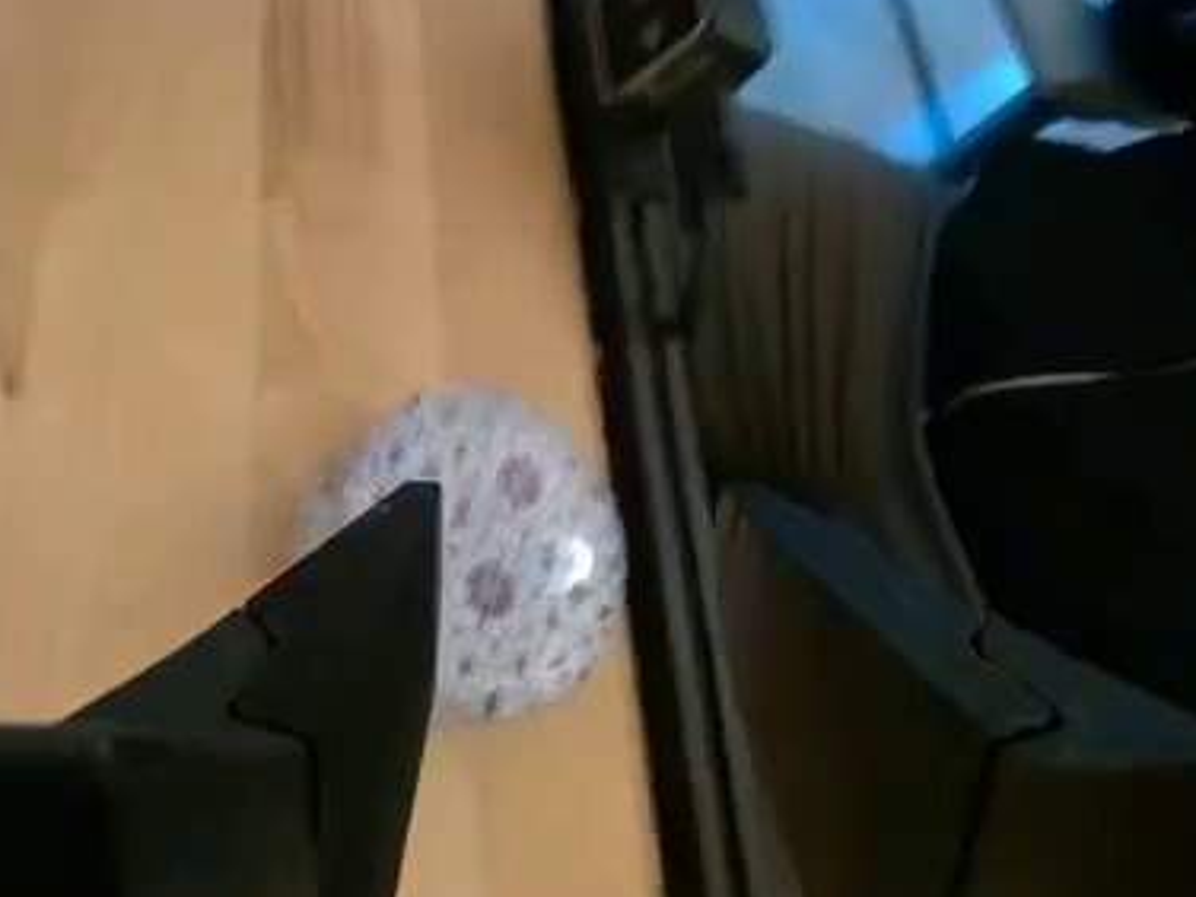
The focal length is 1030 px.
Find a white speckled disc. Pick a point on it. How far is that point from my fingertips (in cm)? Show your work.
Where the fingertips would meet: at (576, 527), depth ≈ 11.0 cm
White speckled disc: at (488, 555), depth ≈ 19.2 cm
Ahead = object depth - fingertip depth = 19.2 - 11.0 = 8.2 cm
Right of the fingertips ≈ -0.9 cm
Down from the fingertips ≈ 1.9 cm
Total distance = √(ahead² + right² + down²) = √(8.2² + (-0.9)² + 1.9²) = 8.5 cm
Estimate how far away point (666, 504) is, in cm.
27.4
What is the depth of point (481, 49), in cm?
31.0
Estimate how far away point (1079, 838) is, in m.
0.051
